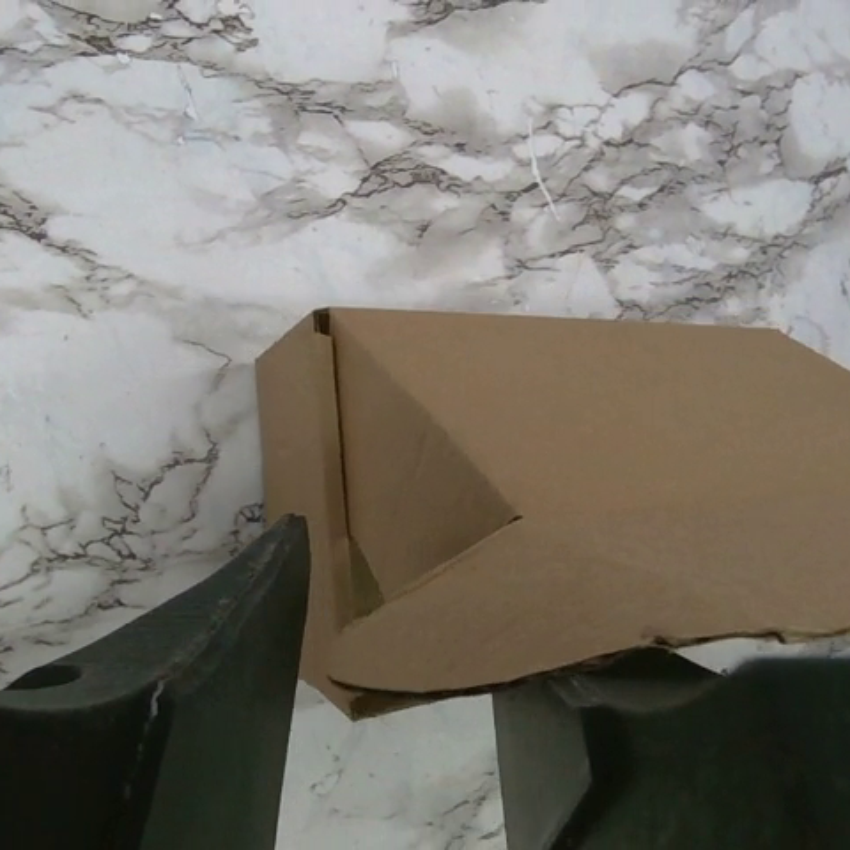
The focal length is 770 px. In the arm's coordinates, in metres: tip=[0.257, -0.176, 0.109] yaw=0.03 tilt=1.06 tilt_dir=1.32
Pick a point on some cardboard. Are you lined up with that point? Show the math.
Cardboard: pixel (447, 432)
Going straight down, the gripper lands at: (262, 530)
Error right in the image ~ 0.012 m
Error up in the image ~ 0.020 m
Image right, in the arm's axes = (cos(yaw), sin(yaw)) = (cos(0.03), sin(0.03)) = (1.000, 0.030)
Image up, in the arm's axes = (-sin(yaw), cos(yaw)) = (-0.030, 1.000)
Move = error right * image right + error up * image up = 0.012 * (1.000, 0.030) + 0.020 * (-0.030, 1.000) = (0.011, 0.020) m
Target = tip + move = (0.257, -0.176) + (0.011, 0.020) = (0.268, -0.156) m
Length of the move = sqrt(0.011**2 + 0.020**2) = 0.023 m
Lined up (within 0.02 m)? 0.023 >= 0.02, so no
